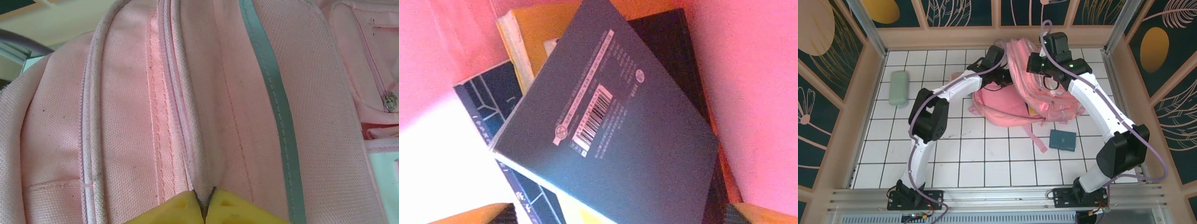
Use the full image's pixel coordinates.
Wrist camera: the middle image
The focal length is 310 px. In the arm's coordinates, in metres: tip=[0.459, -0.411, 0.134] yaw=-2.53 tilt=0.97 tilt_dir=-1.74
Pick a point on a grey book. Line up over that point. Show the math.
Grey book: pixel (610, 142)
Going straight down, the gripper lands at: (492, 193)
Gap right in the picture ≈ 0.034 m
Gap up in the picture ≈ 0.025 m
Picture right, in the arm's axes = (cos(yaw), sin(yaw)) = (cos(-2.53), sin(-2.53)) = (-0.819, -0.574)
Picture up, in the arm's axes = (-sin(yaw), cos(yaw)) = (0.574, -0.819)
Move = gap right × picture right + gap up × picture up = 0.034 × (-0.819, -0.574) + 0.025 × (0.574, -0.819) = (-0.013, -0.040) m
Target = tip + move = (0.459, -0.411) + (-0.013, -0.040) = (0.446, -0.451) m
Distance to move = √((-0.013)² + (-0.040)²) = 0.042 m
Lined up before moving (within 0.02 m)? 0.042 ≥ 0.02, so no
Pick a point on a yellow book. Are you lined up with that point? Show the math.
Yellow book: pixel (543, 25)
Going straight down, the gripper lands at: (492, 193)
Gap right in the picture ≈ 0.008 m
Gap up in the picture ≈ 0.085 m
Picture right, in the arm's axes = (cos(yaw), sin(yaw)) = (cos(-2.53), sin(-2.53)) = (-0.819, -0.574)
Picture up, in the arm's axes = (-sin(yaw), cos(yaw)) = (0.574, -0.819)
Move = gap right × picture right + gap up × picture up = 0.008 × (-0.819, -0.574) + 0.085 × (0.574, -0.819) = (0.042, -0.074) m
Target = tip + move = (0.459, -0.411) + (0.042, -0.074) = (0.501, -0.485) m
Distance to move = √(0.042² + (-0.074)²) = 0.085 m
Lined up (within 0.02 m)? 0.085 ≥ 0.02, so no
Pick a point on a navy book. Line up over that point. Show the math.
Navy book: pixel (484, 100)
Going straight down, the gripper lands at: (492, 193)
Gap right in the picture ≈ -0.012 m
Gap up in the picture ≈ 0.046 m
Picture right, in the arm's axes = (cos(yaw), sin(yaw)) = (cos(-2.53), sin(-2.53)) = (-0.819, -0.574)
Picture up, in the arm's axes = (-sin(yaw), cos(yaw)) = (0.574, -0.819)
Move = gap right × picture right + gap up × picture up = -0.012 × (-0.819, -0.574) + 0.046 × (0.574, -0.819) = (0.036, -0.031) m
Target = tip + move = (0.459, -0.411) + (0.036, -0.031) = (0.495, -0.442) m
Distance to move = √(0.036² + (-0.031)²) = 0.048 m
Lined up before moving (within 0.02 m)? 0.048 ≥ 0.02, so no
